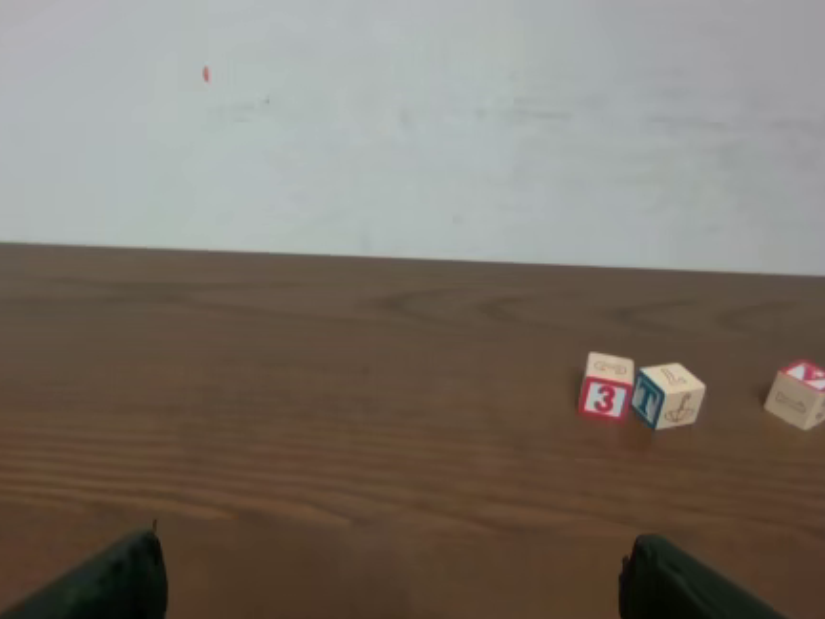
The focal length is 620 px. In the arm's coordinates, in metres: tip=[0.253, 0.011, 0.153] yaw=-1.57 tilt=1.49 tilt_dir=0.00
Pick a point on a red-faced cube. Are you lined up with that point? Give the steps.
Red-faced cube: at (606, 392)
Going straight down, the gripper lands: below the image
Gap right in the image ≈ 0.139 m
Gap up in the image ≈ 0.262 m
Image right, in the arm's axes = (cos(yaw), sin(yaw)) = (cos(-1.57), sin(-1.57)) = (0.001, -1.000)
Image up, in the arm's axes = (-sin(yaw), cos(yaw)) = (1.000, 0.001)
Move = gap right · image right + gap up · image up = 0.139 · (0.001, -1.000) + 0.262 · (1.000, 0.001) = (0.262, -0.139) m
Goal = tip + move = (0.253, 0.011) + (0.262, -0.139) = (0.515, -0.128) m
Length of the move = √(0.262² + (-0.139)²) = 0.297 m
Lined up (within 0.02 m)? 0.297 ≥ 0.02, so no
